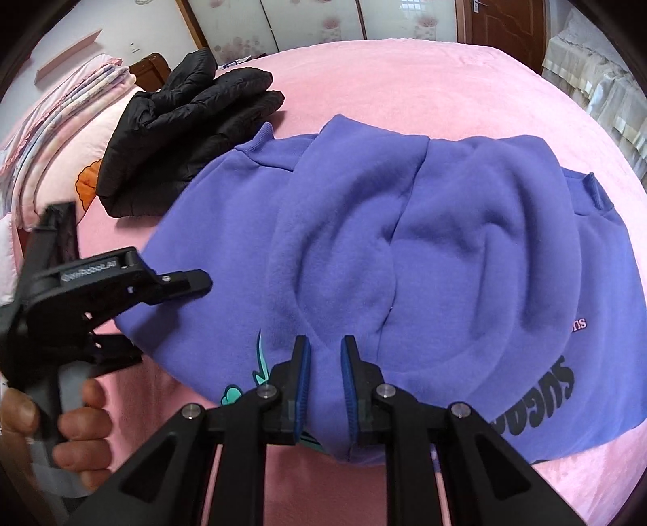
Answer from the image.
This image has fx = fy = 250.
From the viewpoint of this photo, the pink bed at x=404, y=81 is 38.5 centimeters away.
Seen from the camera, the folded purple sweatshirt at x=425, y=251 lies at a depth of 14.6 centimeters.
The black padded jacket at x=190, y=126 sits 21.9 centimeters from the camera.
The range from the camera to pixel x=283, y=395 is 8.0 centimeters.
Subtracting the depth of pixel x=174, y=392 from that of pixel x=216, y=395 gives -4.0 centimeters.
